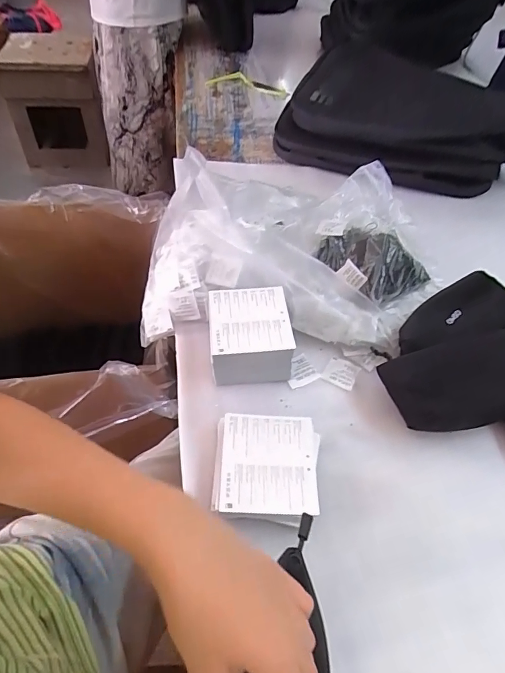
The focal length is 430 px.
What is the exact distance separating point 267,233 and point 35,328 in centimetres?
89.6

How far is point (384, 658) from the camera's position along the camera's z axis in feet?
1.140

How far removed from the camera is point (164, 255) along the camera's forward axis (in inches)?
22.47

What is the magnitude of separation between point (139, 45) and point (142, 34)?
37 mm

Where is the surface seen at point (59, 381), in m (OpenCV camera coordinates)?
(-0.313, 0.073, 0.702)

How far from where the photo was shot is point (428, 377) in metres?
0.467

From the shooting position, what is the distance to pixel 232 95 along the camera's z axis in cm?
105.1

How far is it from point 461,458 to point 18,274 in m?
1.071

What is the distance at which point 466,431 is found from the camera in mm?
471

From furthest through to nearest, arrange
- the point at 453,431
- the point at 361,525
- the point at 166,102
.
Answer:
1. the point at 166,102
2. the point at 453,431
3. the point at 361,525

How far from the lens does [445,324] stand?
533 mm

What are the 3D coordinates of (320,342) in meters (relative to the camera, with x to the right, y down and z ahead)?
(0.086, 0.008, 0.546)

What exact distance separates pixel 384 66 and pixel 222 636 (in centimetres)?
97.9

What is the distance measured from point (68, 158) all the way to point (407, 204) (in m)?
2.093

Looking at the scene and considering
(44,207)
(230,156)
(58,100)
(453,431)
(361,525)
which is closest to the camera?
(361,525)

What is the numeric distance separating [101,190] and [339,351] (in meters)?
0.749

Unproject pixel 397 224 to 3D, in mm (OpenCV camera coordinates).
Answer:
(223, -172, 663)

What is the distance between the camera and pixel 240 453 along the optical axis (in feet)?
1.380

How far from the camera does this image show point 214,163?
2.740ft

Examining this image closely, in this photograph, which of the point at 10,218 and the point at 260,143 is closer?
the point at 260,143

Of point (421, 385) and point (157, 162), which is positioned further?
point (157, 162)

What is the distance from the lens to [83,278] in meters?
1.119

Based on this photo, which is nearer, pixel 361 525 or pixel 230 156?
pixel 361 525
